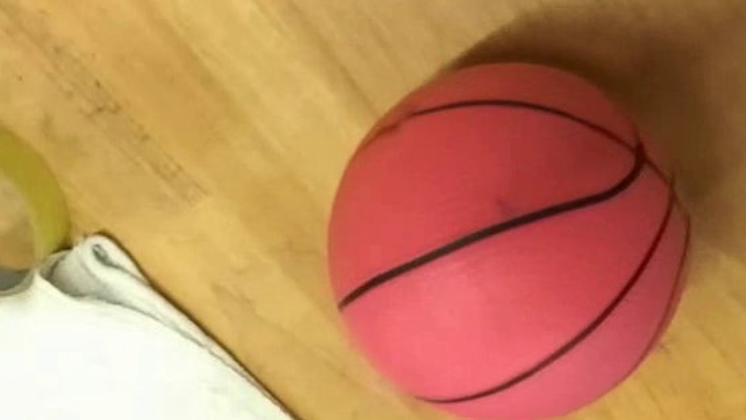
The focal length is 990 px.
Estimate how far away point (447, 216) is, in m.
0.278
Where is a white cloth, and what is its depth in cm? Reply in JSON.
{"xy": [84, 377], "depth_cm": 51.5}
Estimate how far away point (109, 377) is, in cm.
50.9
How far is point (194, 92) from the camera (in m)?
0.409
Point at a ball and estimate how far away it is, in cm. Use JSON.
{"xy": [508, 232], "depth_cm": 27.4}
